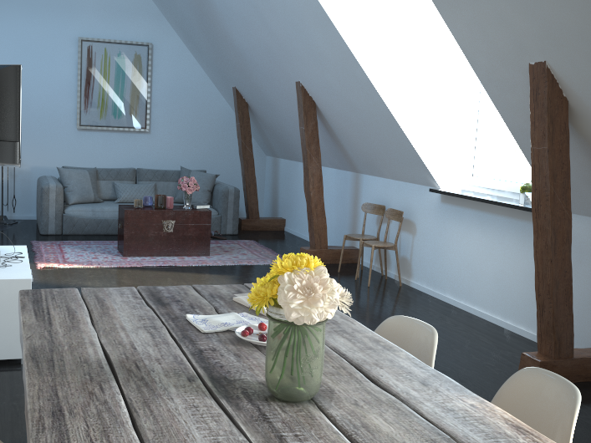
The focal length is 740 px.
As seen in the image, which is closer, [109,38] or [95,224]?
[95,224]

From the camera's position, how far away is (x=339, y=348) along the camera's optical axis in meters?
2.31

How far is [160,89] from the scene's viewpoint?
1003 cm

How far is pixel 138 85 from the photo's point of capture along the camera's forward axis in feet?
32.4

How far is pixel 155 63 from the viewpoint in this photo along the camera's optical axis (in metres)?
9.95

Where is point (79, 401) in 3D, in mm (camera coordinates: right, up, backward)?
(-513, -429, -1737)

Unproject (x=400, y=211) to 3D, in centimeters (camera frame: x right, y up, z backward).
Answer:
(97, 9, -695)

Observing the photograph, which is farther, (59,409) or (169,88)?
(169,88)

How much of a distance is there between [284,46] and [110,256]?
2738 millimetres

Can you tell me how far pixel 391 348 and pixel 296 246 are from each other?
644 centimetres

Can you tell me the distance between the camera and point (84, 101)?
9.65m

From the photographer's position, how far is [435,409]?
1.85 meters

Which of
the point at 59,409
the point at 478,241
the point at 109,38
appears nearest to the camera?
the point at 59,409

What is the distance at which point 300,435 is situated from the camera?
1641 mm

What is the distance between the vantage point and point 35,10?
30.5ft

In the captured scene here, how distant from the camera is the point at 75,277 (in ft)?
21.2

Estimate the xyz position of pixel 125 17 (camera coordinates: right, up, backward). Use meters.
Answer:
(-2.25, 2.71, -9.72)

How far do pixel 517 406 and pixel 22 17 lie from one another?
28.7 feet

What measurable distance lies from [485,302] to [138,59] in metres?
5.99

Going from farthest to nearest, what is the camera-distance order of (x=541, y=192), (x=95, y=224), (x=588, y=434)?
(x=95, y=224)
(x=541, y=192)
(x=588, y=434)

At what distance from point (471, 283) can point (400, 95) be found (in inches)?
65.1

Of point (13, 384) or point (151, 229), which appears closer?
point (13, 384)

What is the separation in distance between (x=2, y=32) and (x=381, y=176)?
524 centimetres
